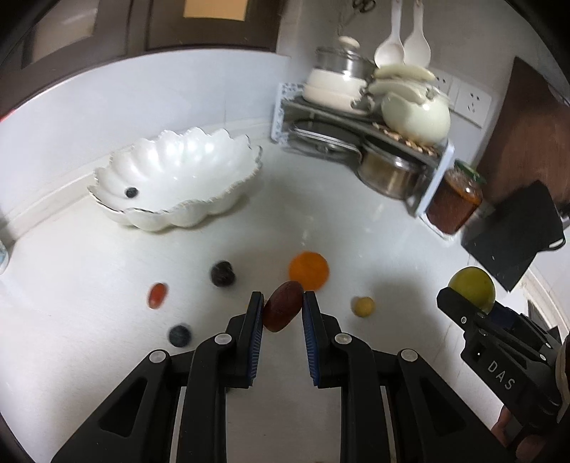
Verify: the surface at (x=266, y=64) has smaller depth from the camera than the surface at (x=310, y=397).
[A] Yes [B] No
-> [B] No
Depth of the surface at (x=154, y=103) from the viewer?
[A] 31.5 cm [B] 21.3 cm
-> [A] 31.5 cm
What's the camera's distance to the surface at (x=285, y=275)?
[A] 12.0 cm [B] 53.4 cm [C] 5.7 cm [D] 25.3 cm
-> [D] 25.3 cm
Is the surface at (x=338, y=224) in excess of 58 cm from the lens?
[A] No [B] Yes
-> [A] No
